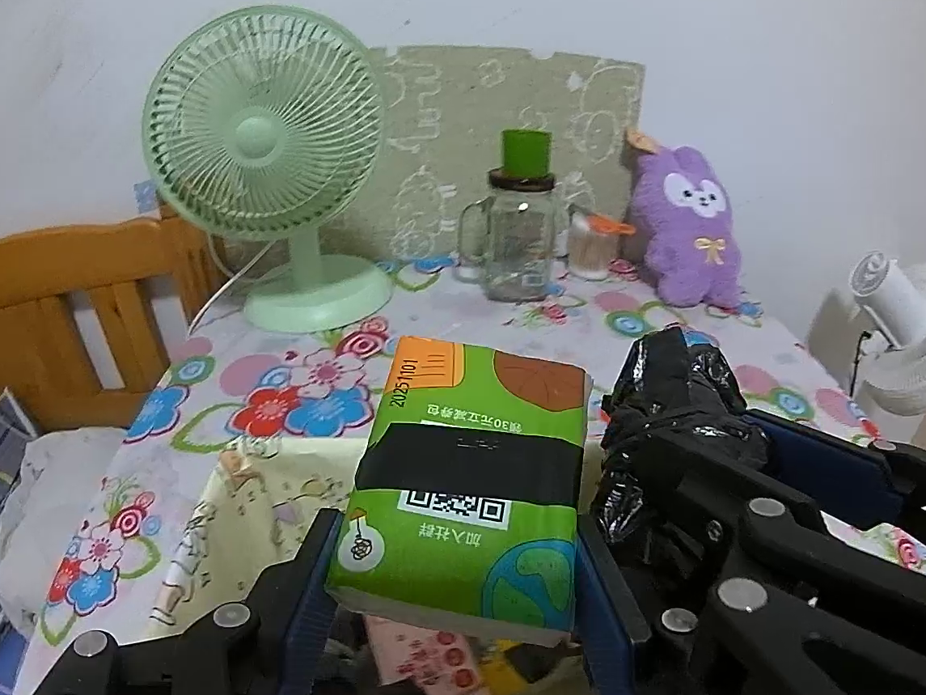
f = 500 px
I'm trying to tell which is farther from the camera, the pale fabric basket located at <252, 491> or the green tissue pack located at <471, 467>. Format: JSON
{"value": "pale fabric basket"}
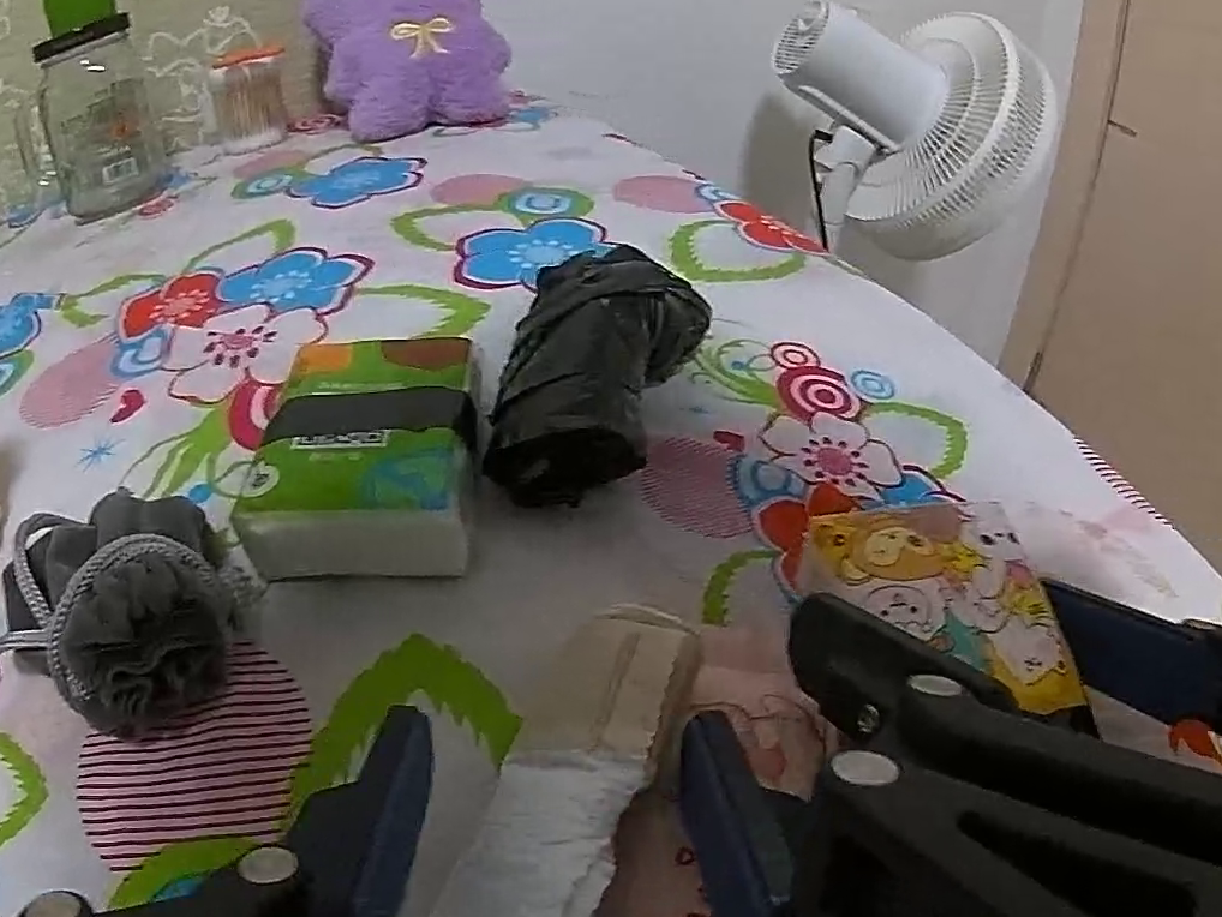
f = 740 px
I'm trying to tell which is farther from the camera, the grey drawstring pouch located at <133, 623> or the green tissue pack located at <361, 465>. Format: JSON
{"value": "green tissue pack"}
